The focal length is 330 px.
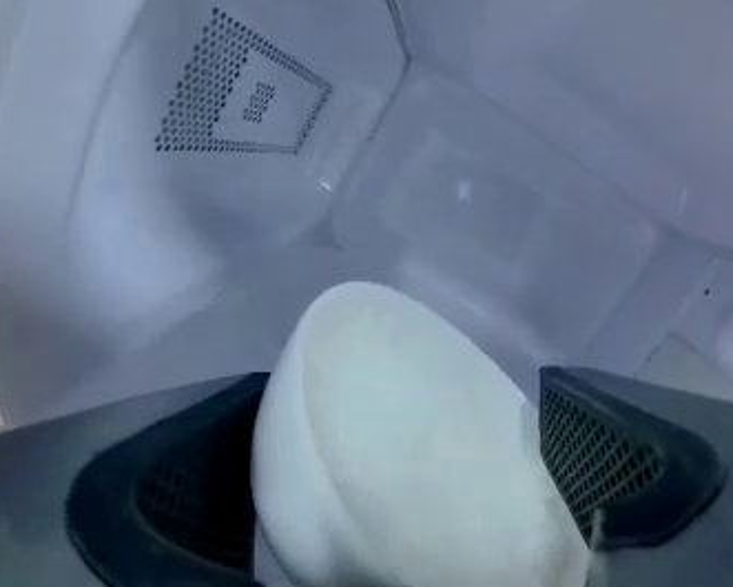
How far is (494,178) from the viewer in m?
0.259

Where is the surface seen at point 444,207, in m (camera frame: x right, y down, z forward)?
(0.067, -0.074, 0.278)

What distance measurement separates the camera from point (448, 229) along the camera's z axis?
285 mm

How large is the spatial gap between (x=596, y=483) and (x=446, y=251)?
9.72 inches

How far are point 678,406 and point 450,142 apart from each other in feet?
0.836

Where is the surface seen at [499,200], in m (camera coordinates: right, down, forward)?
(0.115, -0.078, 0.266)

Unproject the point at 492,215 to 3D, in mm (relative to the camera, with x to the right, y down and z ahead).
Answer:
(111, -65, 273)

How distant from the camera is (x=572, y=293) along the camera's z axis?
0.283 meters

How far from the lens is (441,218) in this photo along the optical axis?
282mm

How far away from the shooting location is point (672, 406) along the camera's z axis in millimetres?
50

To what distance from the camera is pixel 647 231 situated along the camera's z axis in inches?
9.33

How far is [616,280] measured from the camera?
26.5 cm

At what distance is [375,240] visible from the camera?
0.971 ft

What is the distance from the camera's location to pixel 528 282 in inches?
11.43

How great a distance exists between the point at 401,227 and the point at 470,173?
0.077 meters
